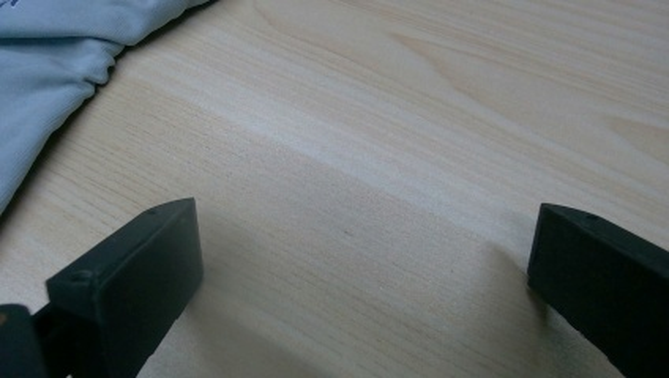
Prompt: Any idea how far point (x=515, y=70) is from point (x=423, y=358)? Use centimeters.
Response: 11.5 centimeters

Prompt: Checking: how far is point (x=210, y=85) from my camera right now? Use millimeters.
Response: 131 millimeters

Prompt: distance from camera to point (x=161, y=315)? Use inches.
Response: 2.6 inches

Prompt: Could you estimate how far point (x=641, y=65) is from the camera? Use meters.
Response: 0.140 meters

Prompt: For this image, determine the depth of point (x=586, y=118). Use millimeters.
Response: 126 millimeters

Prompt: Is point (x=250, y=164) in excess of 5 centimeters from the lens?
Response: yep

